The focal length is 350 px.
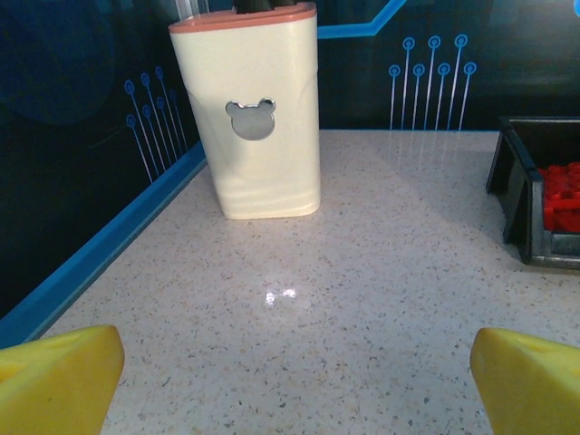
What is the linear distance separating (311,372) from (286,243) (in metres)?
0.146

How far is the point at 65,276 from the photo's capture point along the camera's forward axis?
1.189ft

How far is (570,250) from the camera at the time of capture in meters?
0.268

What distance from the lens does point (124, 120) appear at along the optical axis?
0.466 metres

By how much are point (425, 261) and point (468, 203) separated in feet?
0.380

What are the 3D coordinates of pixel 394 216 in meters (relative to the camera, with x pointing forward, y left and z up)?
(0.386, -0.115, 0.001)

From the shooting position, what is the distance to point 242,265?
1.138 feet

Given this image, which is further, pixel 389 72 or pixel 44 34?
pixel 389 72

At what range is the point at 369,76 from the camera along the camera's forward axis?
57.8 centimetres

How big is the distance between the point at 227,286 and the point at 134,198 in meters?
0.257

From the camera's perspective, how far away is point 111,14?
0.428 m

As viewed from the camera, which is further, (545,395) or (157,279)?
(157,279)

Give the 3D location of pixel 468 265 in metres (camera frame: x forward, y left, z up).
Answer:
(0.315, -0.160, -0.043)

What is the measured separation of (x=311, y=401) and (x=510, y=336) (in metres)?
0.180

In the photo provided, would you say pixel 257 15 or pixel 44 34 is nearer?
pixel 257 15

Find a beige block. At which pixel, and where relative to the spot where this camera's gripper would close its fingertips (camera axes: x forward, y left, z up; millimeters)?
[263, 118], offset (241, 27, 128)

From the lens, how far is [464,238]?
345 millimetres

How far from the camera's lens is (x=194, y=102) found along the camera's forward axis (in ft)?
1.094
